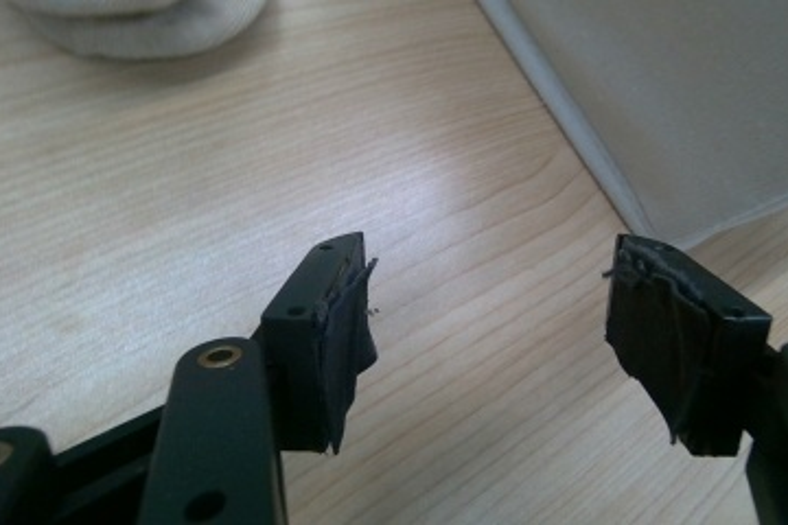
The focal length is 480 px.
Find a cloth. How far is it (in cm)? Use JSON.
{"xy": [143, 25], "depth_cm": 12.5}
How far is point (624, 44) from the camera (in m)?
0.133
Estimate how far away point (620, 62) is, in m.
0.138
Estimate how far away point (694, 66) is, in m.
0.119
